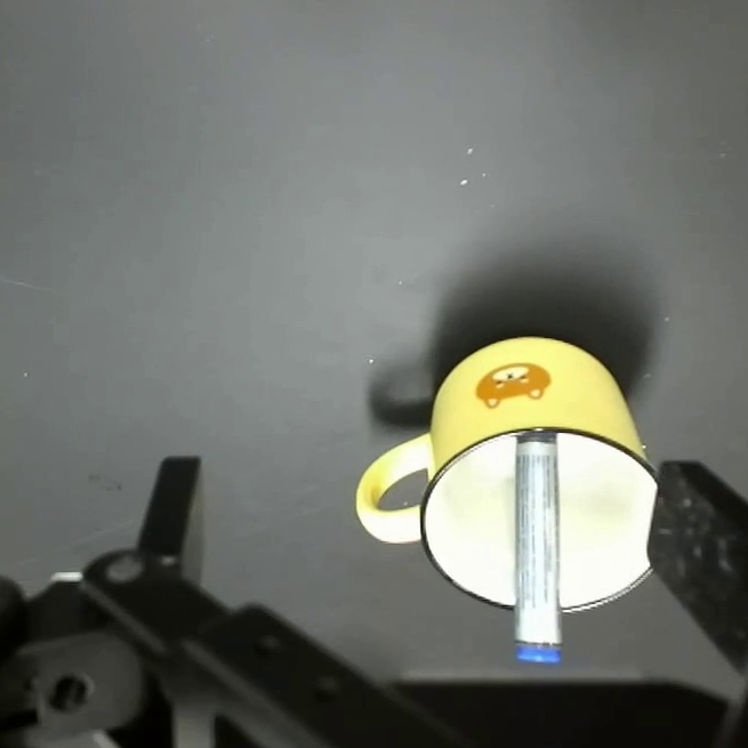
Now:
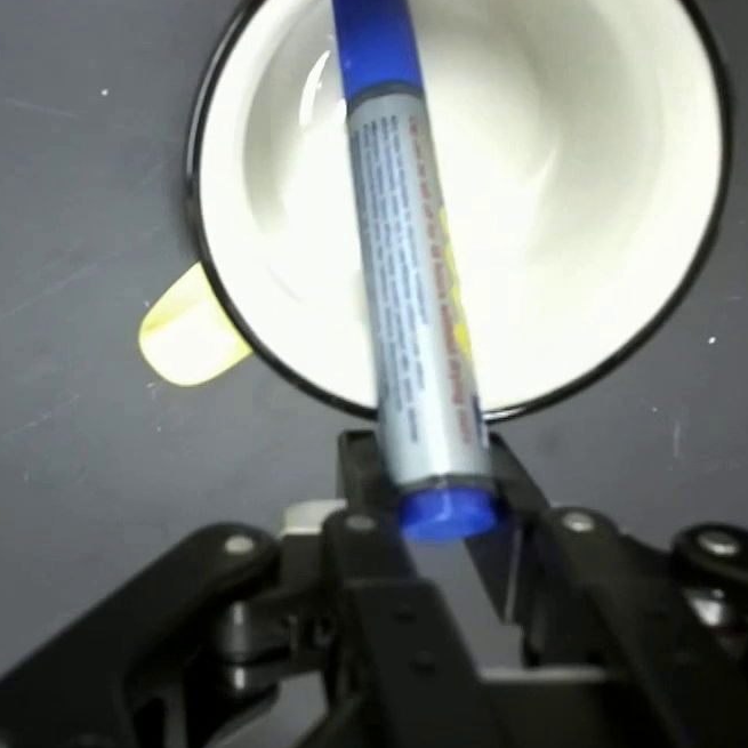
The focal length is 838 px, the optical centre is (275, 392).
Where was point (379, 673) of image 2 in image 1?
on the gripper
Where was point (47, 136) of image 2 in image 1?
[338, 375]
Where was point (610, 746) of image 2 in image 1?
on the gripper
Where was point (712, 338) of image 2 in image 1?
hidden
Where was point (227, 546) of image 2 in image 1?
on the gripper
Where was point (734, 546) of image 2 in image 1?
on the gripper
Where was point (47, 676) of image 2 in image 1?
on the gripper
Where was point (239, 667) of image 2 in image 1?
on the gripper
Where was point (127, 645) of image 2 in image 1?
on the gripper
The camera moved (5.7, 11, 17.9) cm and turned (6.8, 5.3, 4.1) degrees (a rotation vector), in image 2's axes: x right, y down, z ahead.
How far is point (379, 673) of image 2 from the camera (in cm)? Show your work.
Same point in image 1: it moves with the camera, so can't triangulate
Estimated depth ≈ 8.7 cm
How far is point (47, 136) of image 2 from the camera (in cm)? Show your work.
Same point in image 1: (338, 375)
Lens distortion: small
Without the rotation = (338, 375) rotated by (-6.8, -5.3, -4.1) degrees = (263, 473)
Disparity in y = 473 − 136 = 337 px
Pixels from centre = 473 − 392 = 81 px
Depth = (focal length × move down − pixels from centre × move ahead) ÷ disparity = (838 × 11 − 81 × 17.9) ÷ 337 = (9218 − 1449.9) ÷ 337 = 7768.1 ÷ 337 = 23.1 cm
